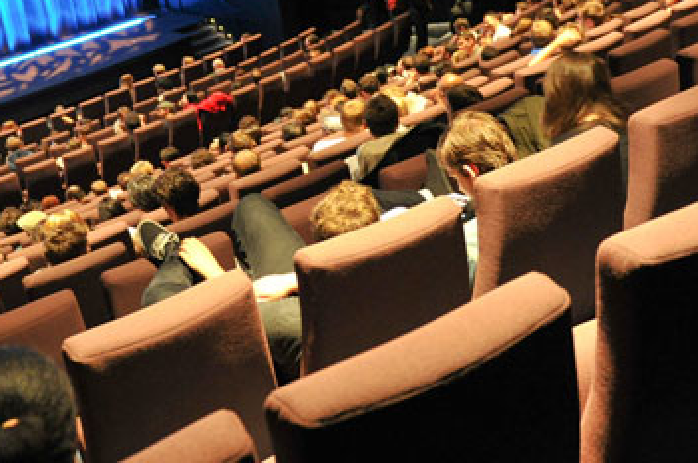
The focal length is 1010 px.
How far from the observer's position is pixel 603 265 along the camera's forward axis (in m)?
1.47

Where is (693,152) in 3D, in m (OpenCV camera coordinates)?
(0.80, -0.19, 2.47)

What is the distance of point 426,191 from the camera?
3345 millimetres

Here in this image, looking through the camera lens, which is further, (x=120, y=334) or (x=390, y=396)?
(x=120, y=334)

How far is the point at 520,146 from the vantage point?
3.61 metres

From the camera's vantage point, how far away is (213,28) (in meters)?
16.2

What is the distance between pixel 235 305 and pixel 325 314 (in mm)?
223

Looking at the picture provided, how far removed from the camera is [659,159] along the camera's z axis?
2.41 metres

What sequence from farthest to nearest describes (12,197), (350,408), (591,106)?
(12,197) > (591,106) > (350,408)

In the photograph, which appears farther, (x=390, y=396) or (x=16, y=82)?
(x=16, y=82)

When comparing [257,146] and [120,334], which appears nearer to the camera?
[120,334]

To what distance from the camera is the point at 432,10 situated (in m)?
13.3

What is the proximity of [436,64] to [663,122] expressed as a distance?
5.44 metres

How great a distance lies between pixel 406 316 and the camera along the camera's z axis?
7.06ft

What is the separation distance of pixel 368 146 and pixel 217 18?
12781mm

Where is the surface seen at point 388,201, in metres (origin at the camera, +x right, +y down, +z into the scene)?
(0.12, -0.10, 3.21)

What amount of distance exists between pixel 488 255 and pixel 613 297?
69 cm

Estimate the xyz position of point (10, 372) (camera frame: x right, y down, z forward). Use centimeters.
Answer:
(-47, 20, 137)

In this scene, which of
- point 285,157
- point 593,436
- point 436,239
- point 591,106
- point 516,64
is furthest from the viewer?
point 516,64

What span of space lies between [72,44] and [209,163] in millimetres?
11170

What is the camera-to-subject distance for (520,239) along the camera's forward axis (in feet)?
7.05

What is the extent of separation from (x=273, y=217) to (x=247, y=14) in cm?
1308

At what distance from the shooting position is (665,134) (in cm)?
238
